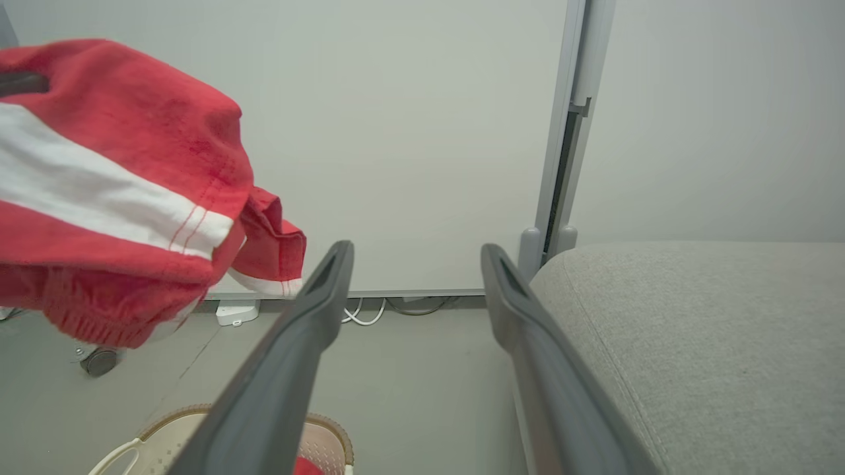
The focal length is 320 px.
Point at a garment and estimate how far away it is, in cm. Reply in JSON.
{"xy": [133, 205], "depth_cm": 12.1}
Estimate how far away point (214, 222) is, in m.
0.143
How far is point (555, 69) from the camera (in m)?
0.541
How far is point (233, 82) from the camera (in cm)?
55.2
